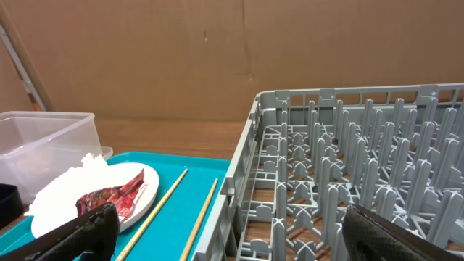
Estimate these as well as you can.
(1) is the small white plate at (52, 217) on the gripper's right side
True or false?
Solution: False.
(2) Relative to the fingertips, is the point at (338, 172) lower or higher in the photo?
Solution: Higher.
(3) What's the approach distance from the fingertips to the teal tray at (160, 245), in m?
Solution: 0.141 metres.
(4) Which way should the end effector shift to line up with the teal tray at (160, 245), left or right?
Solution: Left.
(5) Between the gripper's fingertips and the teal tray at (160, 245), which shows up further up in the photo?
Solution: The gripper's fingertips.
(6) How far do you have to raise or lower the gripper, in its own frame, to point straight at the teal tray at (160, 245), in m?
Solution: Down: 0.192 metres.
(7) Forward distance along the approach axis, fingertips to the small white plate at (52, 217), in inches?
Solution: 7.4 inches.
